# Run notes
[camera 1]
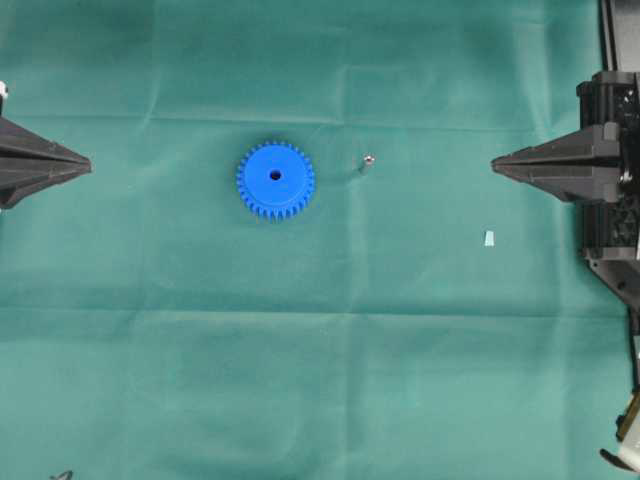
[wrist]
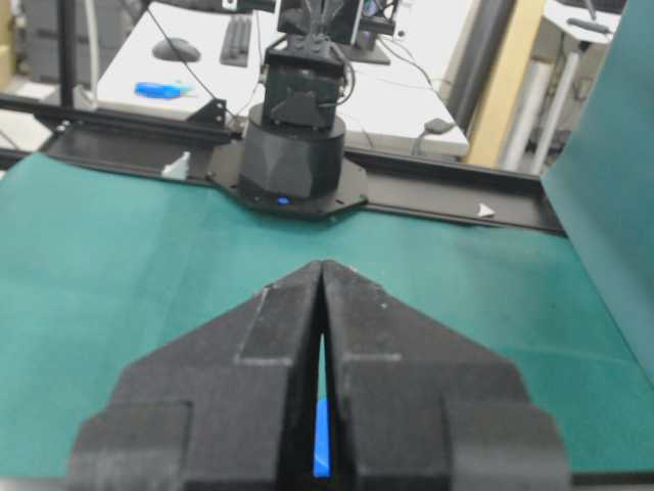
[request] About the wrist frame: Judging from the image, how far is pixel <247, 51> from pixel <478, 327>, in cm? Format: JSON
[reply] {"value_cm": 99.2}
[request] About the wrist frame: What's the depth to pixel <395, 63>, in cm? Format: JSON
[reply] {"value_cm": 151.2}
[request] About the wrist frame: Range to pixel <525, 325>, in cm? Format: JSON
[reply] {"value_cm": 61.7}
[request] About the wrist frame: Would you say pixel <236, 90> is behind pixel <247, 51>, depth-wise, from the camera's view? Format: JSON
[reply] {"value": false}
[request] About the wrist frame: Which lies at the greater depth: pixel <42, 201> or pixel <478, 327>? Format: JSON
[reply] {"value": "pixel <42, 201>"}
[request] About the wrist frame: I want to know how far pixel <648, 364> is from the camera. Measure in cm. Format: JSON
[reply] {"value_cm": 57.2}
